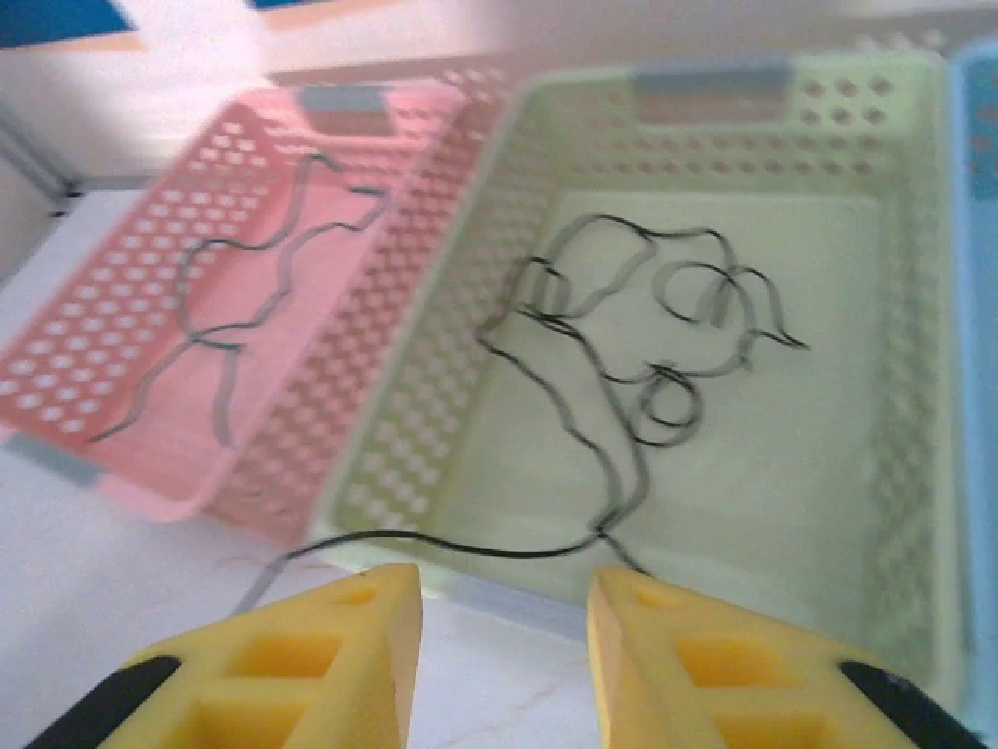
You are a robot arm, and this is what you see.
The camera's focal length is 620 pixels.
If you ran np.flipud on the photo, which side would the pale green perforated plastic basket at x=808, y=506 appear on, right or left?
right
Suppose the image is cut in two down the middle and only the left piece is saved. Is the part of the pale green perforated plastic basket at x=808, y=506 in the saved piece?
no
